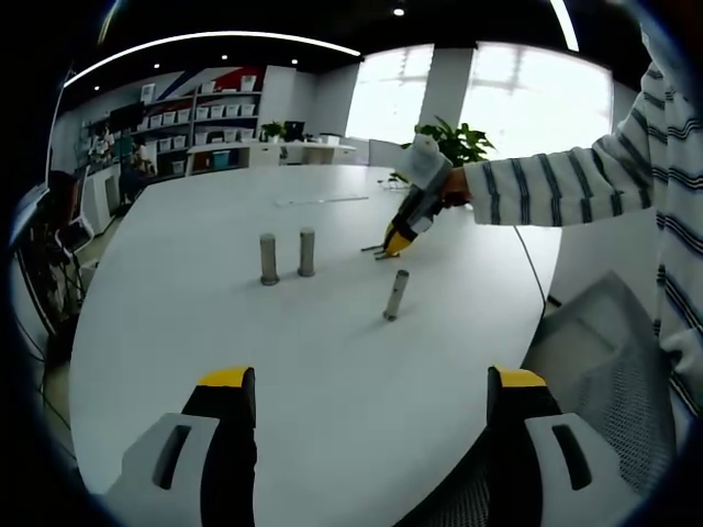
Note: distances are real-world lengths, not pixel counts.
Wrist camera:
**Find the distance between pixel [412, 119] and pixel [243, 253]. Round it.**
350 centimeters.

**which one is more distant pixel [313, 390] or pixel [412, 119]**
Pixel [412, 119].

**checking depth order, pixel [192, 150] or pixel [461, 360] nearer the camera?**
Pixel [461, 360].

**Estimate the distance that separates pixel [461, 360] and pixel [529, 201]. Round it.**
25 centimeters.

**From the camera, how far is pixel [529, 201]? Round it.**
27 centimeters.

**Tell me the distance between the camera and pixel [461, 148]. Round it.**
83 centimeters.

